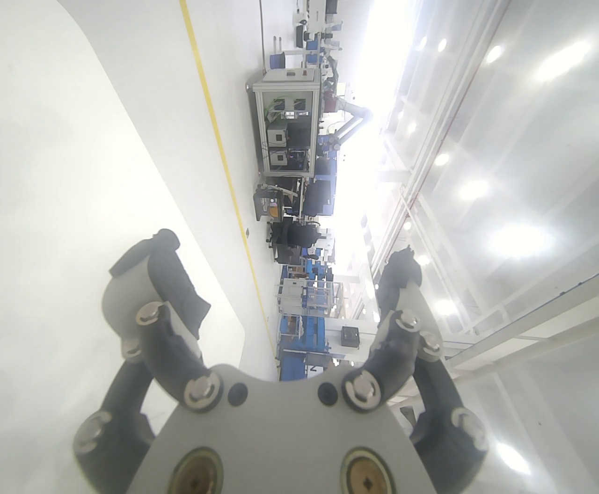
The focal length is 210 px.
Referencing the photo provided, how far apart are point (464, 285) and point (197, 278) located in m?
5.618

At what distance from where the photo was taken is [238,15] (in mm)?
2163

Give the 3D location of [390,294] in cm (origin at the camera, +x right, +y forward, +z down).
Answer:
(4.9, 10.1, 2.3)

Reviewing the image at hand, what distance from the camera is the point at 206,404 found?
0.061 metres

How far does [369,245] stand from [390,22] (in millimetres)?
5708

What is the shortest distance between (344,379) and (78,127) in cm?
38.6

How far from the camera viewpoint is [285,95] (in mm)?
2587

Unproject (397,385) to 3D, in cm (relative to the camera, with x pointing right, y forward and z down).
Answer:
(3.6, 6.9, 4.7)

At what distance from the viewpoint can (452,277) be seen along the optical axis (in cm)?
466.5

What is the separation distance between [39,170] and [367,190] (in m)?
6.912

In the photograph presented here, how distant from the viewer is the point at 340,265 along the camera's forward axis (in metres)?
7.019

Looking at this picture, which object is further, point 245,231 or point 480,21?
point 480,21

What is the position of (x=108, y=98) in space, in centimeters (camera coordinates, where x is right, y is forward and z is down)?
(-25.8, 30.0, -21.1)

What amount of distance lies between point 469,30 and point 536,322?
561.1 centimetres

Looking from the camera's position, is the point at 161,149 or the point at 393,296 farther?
the point at 161,149

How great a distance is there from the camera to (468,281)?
4.321 meters

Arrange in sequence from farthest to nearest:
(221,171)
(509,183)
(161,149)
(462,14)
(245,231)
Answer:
(462,14), (509,183), (245,231), (221,171), (161,149)

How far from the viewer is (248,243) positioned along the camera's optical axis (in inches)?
117.05

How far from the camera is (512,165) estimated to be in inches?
134.26

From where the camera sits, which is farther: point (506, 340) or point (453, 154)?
point (453, 154)

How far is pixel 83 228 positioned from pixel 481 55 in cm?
677.0

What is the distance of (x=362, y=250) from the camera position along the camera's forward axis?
269.61 inches

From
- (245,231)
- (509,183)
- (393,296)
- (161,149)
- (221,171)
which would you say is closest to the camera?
(393,296)
